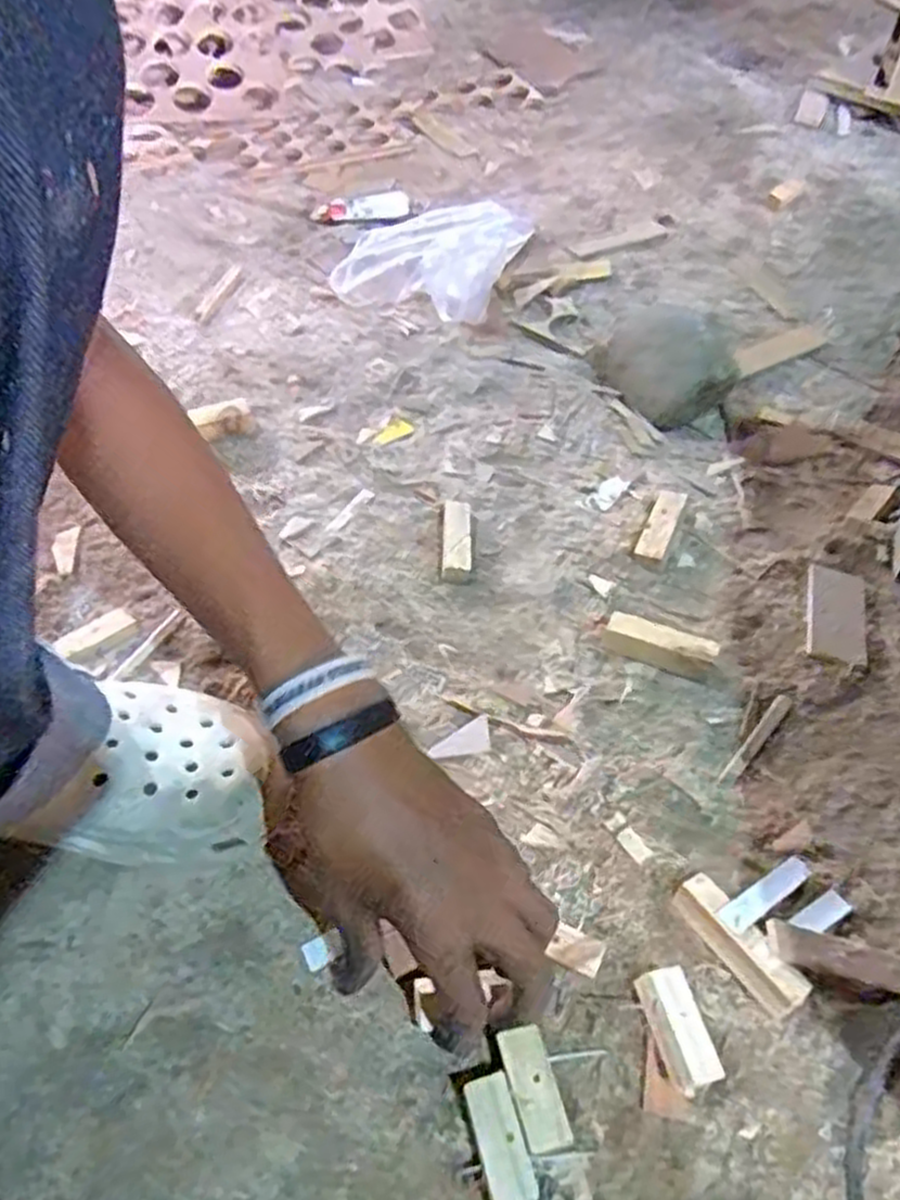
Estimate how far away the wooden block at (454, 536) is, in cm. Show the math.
Opposite edges: (456, 500), (456, 583)
Physical span ≈ 6.6 cm
Apparent span = 583 − 500 = 83 px
Focal length ≈ 830 px
Depth = focal length × physical span ÷ apparent span = 830 × 6.6 ÷ 83 = 66.0 cm
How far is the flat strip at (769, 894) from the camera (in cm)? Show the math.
Opposite edges: (726, 925), (807, 865)
Physical span ≈ 5.7 cm
Apparent span = √((807 − 726)² + (925 − 865)²) = 101 px
Depth = focal length × physical span ÷ apparent span = 830 × 5.7 ÷ 101 = 46.8 cm
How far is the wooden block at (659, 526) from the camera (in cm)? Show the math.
Opposite edges: (674, 491), (646, 561)
Physical span ≈ 6.0 cm
Apparent span = √((674 − 646)² + (561 − 491)²) = 75 px
Depth = focal length × physical span ÷ apparent span = 830 × 6.0 ÷ 75 = 66.4 cm
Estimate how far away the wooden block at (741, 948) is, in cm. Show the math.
Opposite edges: (681, 884), (799, 1008)
Physical span ≈ 9.1 cm
Apparent span = √((799 − 681)² + (1008 − 884)²) = 171 px
Depth = focal length × physical span ÷ apparent span = 830 × 9.1 ÷ 171 = 44.2 cm
